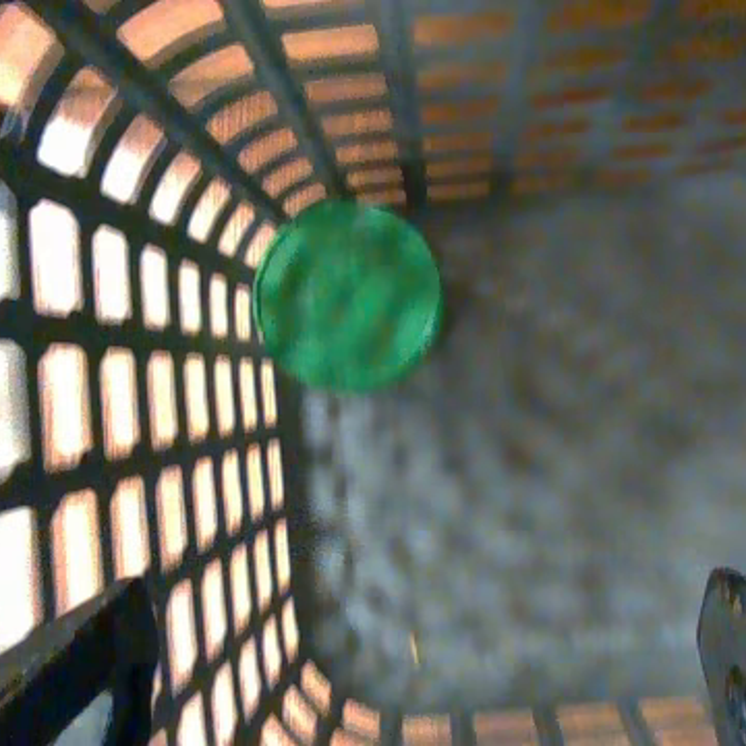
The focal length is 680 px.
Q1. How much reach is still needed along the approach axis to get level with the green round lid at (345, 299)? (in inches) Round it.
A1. 6 in

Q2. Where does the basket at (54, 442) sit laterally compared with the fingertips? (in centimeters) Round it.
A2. Left 9 cm

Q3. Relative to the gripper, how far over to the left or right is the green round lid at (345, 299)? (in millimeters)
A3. Left 30 mm

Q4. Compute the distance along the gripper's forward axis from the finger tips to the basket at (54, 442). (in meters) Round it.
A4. 0.06 m

